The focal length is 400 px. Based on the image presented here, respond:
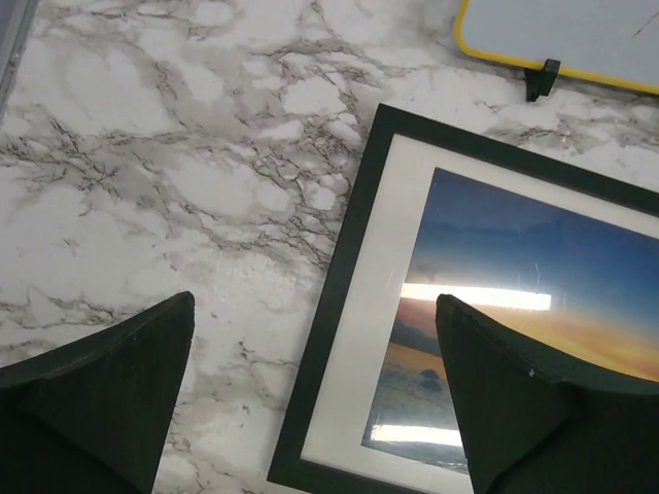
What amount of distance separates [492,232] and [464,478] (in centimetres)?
21.7

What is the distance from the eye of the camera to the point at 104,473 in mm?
91

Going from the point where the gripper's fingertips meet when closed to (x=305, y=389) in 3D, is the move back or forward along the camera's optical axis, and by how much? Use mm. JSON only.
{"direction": "forward", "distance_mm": 184}

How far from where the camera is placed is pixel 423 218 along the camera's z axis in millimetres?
370

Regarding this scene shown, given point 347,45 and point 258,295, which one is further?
point 347,45

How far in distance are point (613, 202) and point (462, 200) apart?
0.152 metres

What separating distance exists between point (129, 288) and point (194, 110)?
17.0 cm

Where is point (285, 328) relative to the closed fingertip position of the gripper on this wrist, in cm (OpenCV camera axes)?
(-3.4, 4.8, 20.1)

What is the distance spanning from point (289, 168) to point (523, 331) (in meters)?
0.258

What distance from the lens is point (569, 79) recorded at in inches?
15.91

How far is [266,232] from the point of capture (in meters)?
0.360

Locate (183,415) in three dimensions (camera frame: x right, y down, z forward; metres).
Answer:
(-0.124, 0.136, 0.334)

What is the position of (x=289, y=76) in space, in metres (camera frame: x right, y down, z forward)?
(-0.041, -0.166, 0.381)

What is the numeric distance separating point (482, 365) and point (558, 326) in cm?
31.1

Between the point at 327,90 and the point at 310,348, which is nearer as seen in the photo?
the point at 310,348

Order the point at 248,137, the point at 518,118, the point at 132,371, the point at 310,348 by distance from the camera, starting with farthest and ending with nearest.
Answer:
the point at 518,118 → the point at 248,137 → the point at 310,348 → the point at 132,371

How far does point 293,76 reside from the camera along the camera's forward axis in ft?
1.250

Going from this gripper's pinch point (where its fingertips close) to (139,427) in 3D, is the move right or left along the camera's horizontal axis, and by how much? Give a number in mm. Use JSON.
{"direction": "left", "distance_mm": 45}

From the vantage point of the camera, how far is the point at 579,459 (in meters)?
0.065

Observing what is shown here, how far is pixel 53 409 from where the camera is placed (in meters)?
0.074

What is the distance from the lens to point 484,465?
0.103 metres

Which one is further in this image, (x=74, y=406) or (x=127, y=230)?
(x=127, y=230)

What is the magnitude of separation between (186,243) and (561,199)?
352 millimetres

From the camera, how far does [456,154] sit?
0.381 meters

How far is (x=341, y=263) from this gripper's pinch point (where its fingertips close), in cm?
20.5

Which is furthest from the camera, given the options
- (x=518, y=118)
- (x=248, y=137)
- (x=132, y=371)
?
(x=518, y=118)

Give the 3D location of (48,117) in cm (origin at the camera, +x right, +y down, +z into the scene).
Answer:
(-25.4, -12.0, 35.7)
